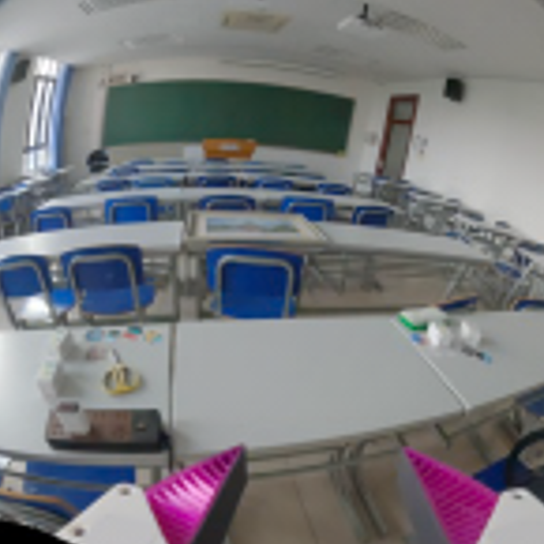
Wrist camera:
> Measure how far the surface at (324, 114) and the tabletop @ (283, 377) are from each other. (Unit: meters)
Approximately 7.612 m
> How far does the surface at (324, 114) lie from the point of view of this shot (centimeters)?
Approximately 705.6 cm
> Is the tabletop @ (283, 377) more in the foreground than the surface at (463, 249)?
Yes
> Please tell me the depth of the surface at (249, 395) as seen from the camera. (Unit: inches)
Approximately 23.4 in
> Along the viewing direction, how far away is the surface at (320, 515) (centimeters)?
Approximately 99.4 cm
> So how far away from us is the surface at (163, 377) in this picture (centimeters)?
Approximately 62.0 cm
